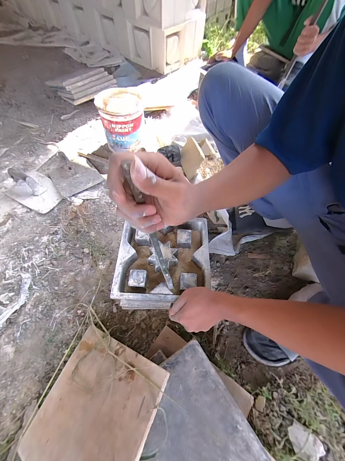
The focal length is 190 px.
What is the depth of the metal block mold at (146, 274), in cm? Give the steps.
Edge pixels: (114, 268), (210, 268)
True size ≈ 24.8 cm
Apparent size = 210 - 114 = 96 px
Distance = focal length × true size / apparent size = 190 × 24.8 / 96 = 49.1 cm
